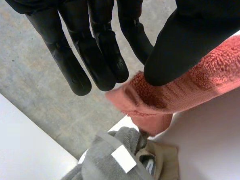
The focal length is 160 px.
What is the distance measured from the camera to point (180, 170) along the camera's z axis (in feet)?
1.012

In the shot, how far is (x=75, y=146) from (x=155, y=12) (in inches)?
26.63

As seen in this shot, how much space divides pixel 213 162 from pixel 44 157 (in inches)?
21.74

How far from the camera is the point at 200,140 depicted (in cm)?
33.2

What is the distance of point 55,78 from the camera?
0.644 metres

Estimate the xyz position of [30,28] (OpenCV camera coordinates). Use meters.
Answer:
(-0.332, -0.231, 0.597)

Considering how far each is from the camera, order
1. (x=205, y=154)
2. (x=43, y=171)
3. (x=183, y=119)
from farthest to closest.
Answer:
(x=43, y=171) > (x=183, y=119) > (x=205, y=154)

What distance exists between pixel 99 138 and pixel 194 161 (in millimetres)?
224

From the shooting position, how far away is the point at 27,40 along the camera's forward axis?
60.2 centimetres

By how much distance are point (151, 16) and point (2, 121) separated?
26.96 inches

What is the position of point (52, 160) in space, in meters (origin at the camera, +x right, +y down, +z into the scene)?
(-0.256, 0.269, 0.599)

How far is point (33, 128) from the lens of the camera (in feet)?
2.080

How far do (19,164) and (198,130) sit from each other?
53.0 centimetres

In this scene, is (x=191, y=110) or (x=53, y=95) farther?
(x=53, y=95)

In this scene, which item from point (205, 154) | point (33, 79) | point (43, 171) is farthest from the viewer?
point (33, 79)

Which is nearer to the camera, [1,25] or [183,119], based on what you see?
[183,119]

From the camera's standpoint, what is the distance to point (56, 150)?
64.9 cm

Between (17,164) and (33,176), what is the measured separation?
0.200ft

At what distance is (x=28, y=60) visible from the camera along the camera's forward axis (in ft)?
2.018

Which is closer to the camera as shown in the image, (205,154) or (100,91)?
(205,154)

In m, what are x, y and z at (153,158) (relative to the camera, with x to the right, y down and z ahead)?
(0.074, 0.150, 0.344)

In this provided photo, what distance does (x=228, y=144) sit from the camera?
285 mm

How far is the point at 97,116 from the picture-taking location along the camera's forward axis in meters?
0.703
